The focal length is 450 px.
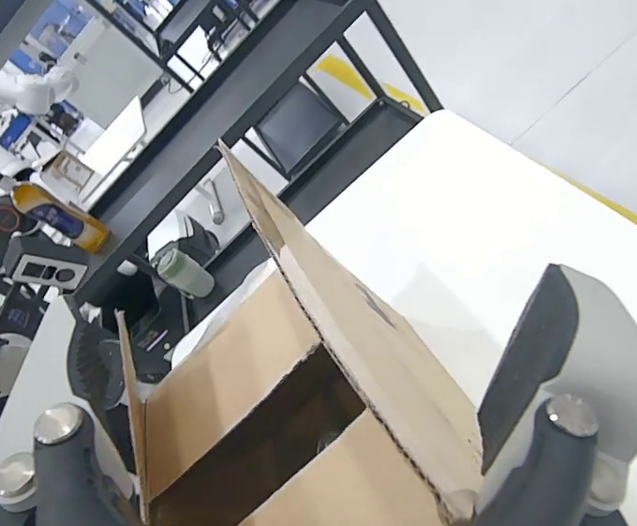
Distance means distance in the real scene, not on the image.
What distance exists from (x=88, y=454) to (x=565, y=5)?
1.869 meters

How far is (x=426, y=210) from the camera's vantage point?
55.8 centimetres

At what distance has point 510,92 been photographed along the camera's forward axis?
4.665 feet

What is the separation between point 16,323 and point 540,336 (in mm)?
416

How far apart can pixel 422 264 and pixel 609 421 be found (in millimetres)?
448

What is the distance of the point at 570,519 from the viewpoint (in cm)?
6.3

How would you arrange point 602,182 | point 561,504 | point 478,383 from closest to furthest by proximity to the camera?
1. point 561,504
2. point 478,383
3. point 602,182

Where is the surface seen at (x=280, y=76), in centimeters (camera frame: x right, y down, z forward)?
(-6.2, -28.5, 69.4)

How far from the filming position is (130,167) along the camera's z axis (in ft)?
3.017

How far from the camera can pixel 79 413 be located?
8.1cm

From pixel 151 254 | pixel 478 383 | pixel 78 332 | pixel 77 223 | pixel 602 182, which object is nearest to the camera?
pixel 78 332

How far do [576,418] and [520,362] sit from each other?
0.019 metres

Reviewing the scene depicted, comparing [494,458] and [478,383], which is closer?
[494,458]

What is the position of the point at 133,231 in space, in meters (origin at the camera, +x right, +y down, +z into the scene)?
(-0.305, -0.047, 0.743)

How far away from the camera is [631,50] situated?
3.953 ft

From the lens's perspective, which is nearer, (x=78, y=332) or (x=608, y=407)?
(x=608, y=407)

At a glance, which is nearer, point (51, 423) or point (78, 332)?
point (51, 423)

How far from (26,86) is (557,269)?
58.41 inches

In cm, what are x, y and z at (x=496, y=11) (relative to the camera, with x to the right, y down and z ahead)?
(68.0, -95.9, 167.1)

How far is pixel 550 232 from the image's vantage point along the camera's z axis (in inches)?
17.00

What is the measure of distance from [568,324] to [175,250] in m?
0.992

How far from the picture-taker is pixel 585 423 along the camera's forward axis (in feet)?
0.235

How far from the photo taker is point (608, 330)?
81mm
